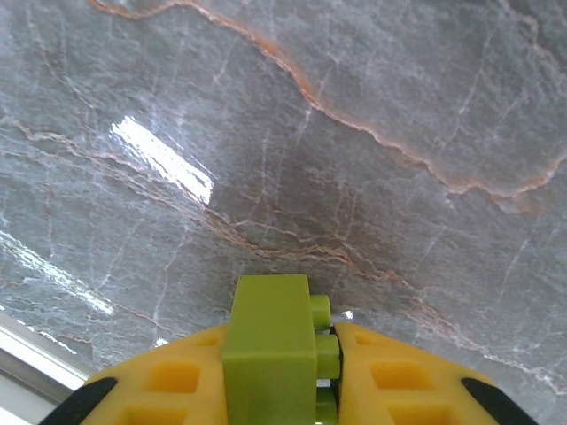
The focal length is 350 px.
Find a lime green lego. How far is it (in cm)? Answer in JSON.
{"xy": [272, 359], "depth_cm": 6.9}
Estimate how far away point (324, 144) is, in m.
0.085
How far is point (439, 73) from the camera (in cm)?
7.8
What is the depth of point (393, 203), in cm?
8.9
